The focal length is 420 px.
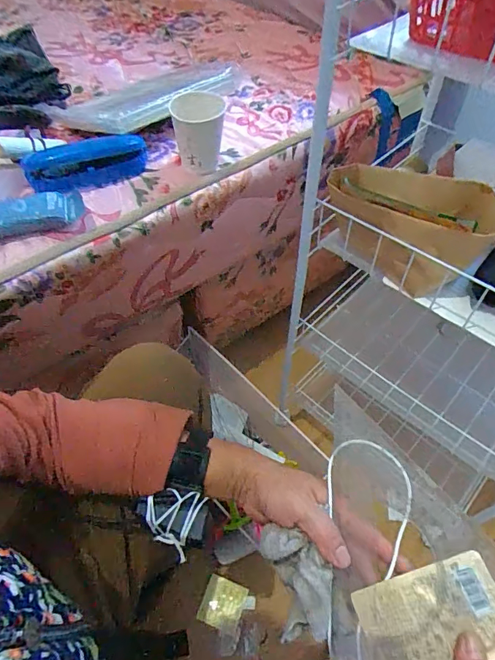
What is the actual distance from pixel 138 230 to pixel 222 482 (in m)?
0.323

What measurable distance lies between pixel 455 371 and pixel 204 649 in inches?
23.49

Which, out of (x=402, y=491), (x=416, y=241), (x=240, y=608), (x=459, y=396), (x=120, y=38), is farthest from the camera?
(x=120, y=38)

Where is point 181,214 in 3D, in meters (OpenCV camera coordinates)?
(-0.087, -0.152, 0.554)

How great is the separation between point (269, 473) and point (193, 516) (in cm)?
8.2

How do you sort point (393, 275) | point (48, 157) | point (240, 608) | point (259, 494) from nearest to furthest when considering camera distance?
point (259, 494) → point (393, 275) → point (48, 157) → point (240, 608)

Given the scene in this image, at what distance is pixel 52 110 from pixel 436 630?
78.5 centimetres

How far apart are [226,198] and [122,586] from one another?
0.488 meters

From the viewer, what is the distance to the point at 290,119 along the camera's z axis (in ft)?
2.173

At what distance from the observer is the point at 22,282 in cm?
47.5

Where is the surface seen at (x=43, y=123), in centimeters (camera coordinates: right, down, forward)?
(-31.9, -32.3, 65.9)

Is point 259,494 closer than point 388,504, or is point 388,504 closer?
point 388,504

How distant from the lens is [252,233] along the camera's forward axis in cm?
67.7

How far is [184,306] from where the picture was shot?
796 millimetres

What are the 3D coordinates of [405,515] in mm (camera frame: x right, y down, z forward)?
(127, 148, 335)

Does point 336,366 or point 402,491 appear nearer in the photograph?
point 402,491

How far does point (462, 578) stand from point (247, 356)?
0.739 m

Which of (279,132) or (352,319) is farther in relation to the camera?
(352,319)

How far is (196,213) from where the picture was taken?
571 millimetres

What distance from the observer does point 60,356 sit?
59.2 centimetres

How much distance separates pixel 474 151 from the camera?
479 millimetres

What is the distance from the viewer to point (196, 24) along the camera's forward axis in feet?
3.109

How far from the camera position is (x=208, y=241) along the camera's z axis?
0.617m
